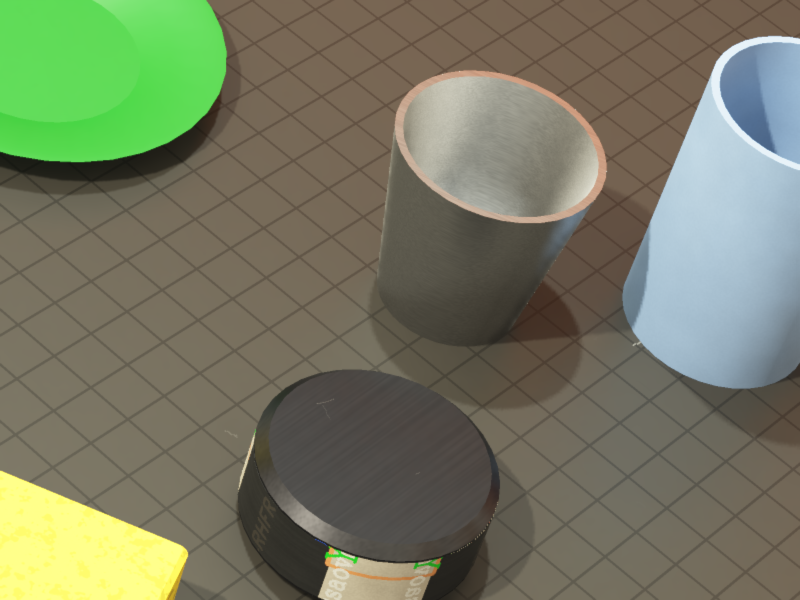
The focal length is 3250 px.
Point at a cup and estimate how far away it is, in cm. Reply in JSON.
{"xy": [490, 166], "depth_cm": 119.7}
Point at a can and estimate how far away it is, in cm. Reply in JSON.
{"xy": [367, 488], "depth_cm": 107.6}
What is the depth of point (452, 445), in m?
1.099
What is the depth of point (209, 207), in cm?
120.3
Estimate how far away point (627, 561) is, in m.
1.130
